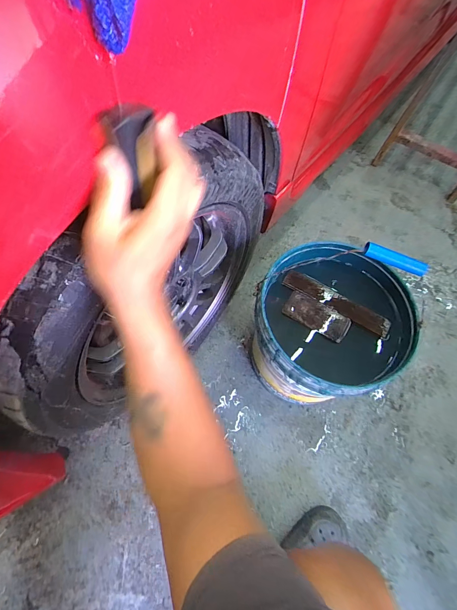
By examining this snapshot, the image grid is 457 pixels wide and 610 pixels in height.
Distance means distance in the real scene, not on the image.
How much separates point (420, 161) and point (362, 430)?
135.0 centimetres

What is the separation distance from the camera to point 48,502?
27.40 inches

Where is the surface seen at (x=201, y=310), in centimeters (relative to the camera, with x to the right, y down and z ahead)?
(-6.9, 1.4, 79.9)

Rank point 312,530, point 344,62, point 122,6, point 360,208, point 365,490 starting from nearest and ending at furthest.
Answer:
point 122,6
point 312,530
point 365,490
point 344,62
point 360,208

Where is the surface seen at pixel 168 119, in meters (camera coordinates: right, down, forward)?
(-0.051, -0.155, 0.259)

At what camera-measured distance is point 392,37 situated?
118.6 centimetres

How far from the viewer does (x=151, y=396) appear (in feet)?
1.008

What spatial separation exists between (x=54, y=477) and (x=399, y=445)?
0.783m

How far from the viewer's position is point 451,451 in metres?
0.801

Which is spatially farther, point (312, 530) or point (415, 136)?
point (415, 136)

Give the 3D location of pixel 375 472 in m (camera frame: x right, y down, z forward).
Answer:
(0.356, 0.407, 0.751)

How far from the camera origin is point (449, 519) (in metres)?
0.709

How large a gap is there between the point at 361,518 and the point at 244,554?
613 millimetres

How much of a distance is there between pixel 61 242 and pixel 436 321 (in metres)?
1.154

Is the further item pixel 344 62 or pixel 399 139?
pixel 399 139

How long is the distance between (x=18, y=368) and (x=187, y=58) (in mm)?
362

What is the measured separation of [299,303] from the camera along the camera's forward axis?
64.6 centimetres

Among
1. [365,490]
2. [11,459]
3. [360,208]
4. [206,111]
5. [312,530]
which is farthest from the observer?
[360,208]

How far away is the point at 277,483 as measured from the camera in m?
0.733

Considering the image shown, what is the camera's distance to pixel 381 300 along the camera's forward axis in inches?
28.33

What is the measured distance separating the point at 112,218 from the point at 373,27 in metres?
1.187

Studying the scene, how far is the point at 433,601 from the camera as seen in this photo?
644 millimetres

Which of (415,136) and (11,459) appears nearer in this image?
(11,459)
